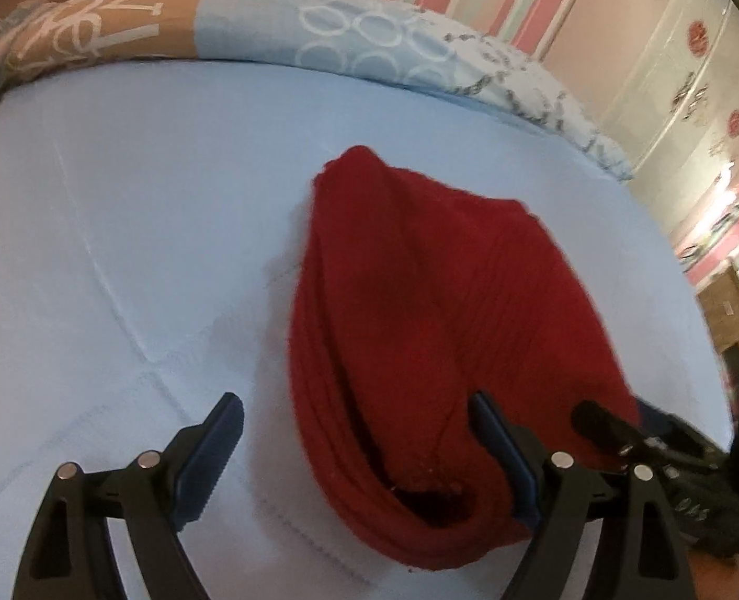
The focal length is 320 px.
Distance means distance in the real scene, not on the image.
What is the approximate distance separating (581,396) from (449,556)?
104 mm

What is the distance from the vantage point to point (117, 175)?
21.5 centimetres

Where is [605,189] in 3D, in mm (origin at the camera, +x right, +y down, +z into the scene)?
(606, -282, 622)

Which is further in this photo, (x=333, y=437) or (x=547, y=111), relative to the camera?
(x=547, y=111)

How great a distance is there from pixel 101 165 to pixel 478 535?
398 mm

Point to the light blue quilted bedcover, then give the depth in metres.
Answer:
(91,274), 0.161 metres

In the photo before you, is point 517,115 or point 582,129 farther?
point 582,129

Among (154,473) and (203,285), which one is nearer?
(154,473)

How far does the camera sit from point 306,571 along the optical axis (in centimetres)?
11.7

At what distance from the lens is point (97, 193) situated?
0.197m

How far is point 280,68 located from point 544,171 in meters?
0.511

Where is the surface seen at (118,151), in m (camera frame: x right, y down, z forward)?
(-0.258, -0.158, 0.232)

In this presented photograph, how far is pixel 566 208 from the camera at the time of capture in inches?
17.58

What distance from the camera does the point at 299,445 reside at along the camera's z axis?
0.157 m

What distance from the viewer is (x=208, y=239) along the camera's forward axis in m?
0.208

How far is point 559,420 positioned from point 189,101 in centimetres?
49.4

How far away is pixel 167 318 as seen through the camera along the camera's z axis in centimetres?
16.8

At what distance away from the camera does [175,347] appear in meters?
0.161
